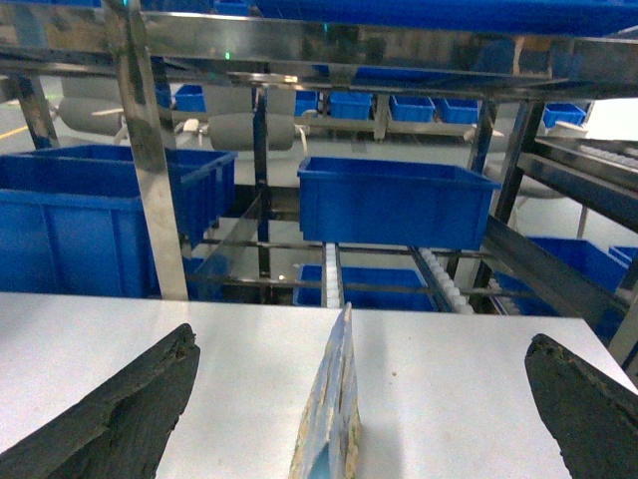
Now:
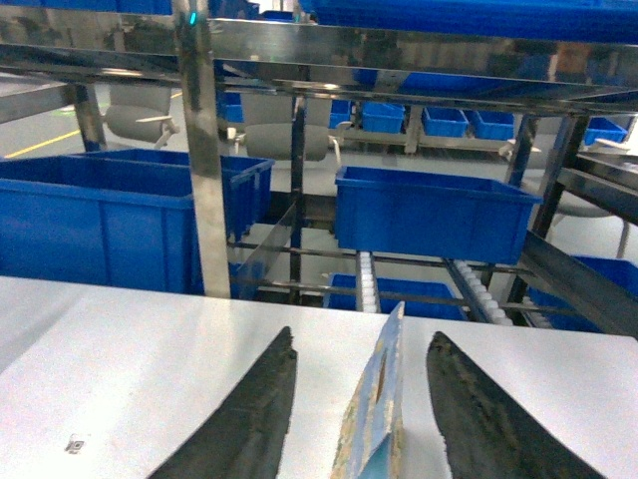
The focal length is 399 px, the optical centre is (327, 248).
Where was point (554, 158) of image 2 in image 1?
[514, 142]
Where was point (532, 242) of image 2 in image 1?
[494, 227]
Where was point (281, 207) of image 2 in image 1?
[246, 200]
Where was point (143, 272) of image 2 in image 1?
[97, 277]
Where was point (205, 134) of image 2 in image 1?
[148, 132]
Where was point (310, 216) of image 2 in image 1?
[277, 208]
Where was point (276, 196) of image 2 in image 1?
[240, 189]
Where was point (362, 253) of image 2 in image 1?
[327, 245]
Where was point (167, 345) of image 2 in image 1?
[122, 354]
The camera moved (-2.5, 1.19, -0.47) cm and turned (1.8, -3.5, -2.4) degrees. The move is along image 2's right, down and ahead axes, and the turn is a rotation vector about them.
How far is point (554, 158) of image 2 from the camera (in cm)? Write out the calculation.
Match in image 1: (514, 142)
Lens distortion: small
Corrected for the turn = (514, 142) rotated by (-1.8, 3.5, 2.4) degrees = (547, 161)
Parallax in x = 547 - 554 = -7 px, too small to triangulate
Depth by eye: about 106.7 cm
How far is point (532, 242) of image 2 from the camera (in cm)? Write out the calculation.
Match in image 1: (494, 227)
Lens distortion: small
Corrected for the turn = (494, 227) rotated by (-1.8, 3.5, 2.4) degrees = (524, 247)
Parallax in x = 524 - 532 = -8 px, too small to triangulate
Depth by eye: about 102.0 cm
